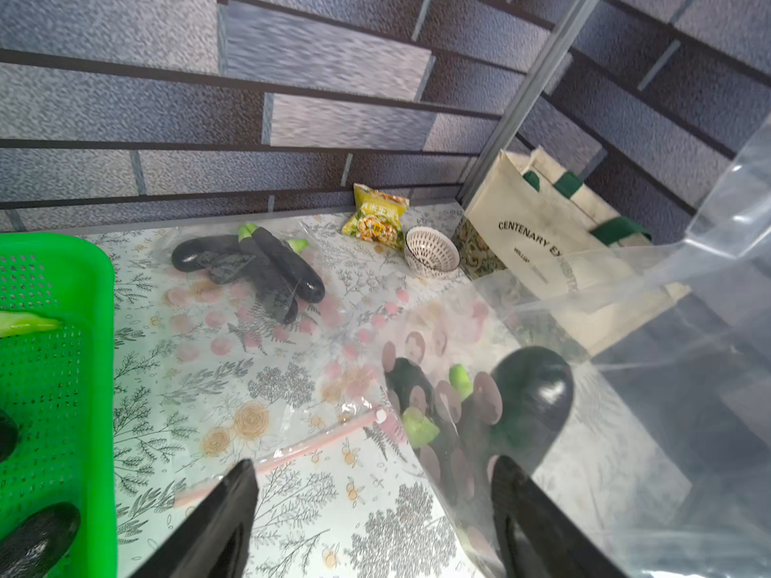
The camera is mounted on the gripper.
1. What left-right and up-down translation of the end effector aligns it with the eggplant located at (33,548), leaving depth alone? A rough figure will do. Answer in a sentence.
26 cm to the left and 19 cm down should do it.
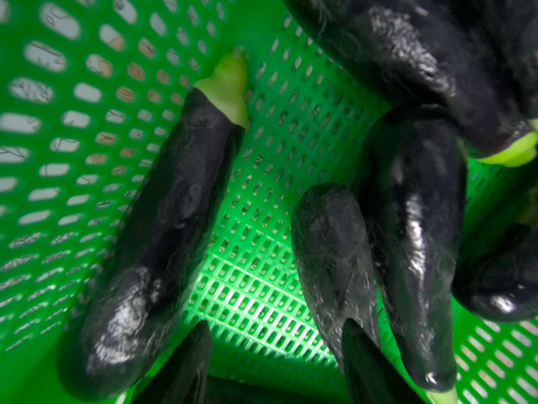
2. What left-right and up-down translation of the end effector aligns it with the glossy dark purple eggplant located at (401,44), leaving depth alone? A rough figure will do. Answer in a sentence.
4 cm to the right and 10 cm up should do it.
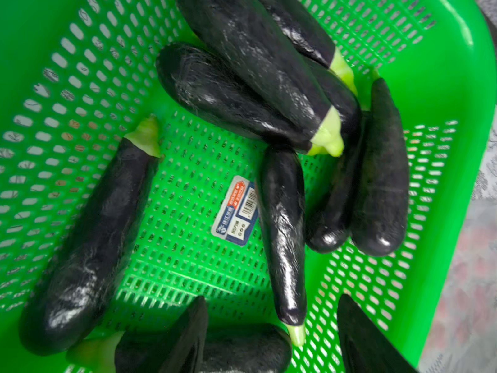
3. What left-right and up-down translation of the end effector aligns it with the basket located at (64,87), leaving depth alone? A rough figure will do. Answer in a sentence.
10 cm to the left and 8 cm up should do it.
